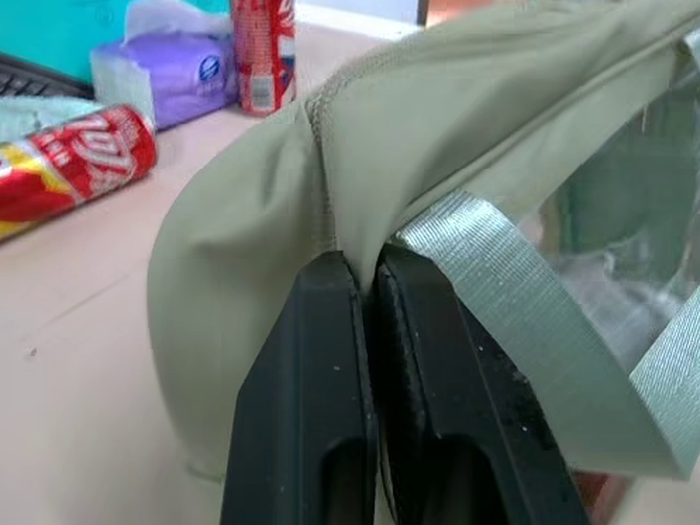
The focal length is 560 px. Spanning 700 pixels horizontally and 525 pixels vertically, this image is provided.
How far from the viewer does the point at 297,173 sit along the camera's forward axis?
0.359 ft

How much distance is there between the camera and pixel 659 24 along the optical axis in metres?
0.142

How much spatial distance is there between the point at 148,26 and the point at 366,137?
41.8cm

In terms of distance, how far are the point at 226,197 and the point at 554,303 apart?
67 mm

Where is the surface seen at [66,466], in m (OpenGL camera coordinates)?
(-0.115, -0.083, -0.218)

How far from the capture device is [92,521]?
20.2 centimetres

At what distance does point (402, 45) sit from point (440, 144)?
0.035 metres

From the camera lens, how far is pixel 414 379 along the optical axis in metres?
0.066

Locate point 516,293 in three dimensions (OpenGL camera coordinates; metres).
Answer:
(0.030, -0.006, -0.105)

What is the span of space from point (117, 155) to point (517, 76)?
1.030 feet

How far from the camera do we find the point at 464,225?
103mm

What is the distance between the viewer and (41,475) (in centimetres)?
21.4

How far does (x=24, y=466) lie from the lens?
0.216 meters

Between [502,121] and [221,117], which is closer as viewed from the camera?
[502,121]

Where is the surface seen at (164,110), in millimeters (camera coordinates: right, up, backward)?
(-155, 127, -444)

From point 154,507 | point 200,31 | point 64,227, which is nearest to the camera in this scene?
point 154,507

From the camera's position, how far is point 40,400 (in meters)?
0.242

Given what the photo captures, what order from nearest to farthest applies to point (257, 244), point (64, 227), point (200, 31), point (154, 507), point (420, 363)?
point (420, 363) → point (257, 244) → point (154, 507) → point (64, 227) → point (200, 31)

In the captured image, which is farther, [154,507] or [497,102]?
[154,507]

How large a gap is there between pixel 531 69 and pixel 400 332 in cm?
7.7

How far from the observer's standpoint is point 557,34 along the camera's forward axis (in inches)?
5.13

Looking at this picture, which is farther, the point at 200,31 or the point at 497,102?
the point at 200,31

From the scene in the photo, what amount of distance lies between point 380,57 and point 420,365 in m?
0.080
